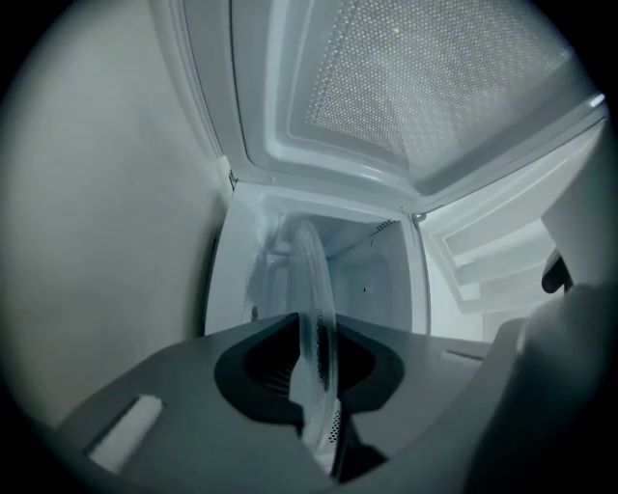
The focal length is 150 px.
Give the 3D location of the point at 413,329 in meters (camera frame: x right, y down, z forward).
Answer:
(0.115, 0.092, 0.124)

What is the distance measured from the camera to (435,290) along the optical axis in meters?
0.628

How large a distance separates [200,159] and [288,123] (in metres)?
0.073

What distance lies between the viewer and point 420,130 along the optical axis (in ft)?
0.219

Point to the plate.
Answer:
(314, 319)

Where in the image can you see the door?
(435, 77)

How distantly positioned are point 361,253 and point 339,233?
5.5cm

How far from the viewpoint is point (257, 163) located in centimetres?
10.6

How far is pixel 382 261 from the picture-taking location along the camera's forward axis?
0.650ft

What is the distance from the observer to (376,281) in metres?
0.220

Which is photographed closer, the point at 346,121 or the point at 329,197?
the point at 346,121

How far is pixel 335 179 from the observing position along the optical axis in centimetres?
12.0

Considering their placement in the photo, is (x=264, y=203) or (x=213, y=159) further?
(x=264, y=203)

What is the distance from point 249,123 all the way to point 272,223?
5.55 inches

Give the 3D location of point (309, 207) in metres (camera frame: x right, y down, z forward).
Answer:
(0.002, -0.041, 0.156)

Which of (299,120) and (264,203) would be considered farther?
(264,203)

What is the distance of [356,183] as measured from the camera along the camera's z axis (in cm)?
12.2

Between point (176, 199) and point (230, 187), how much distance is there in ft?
0.197

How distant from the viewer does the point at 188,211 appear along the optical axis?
0.306 feet
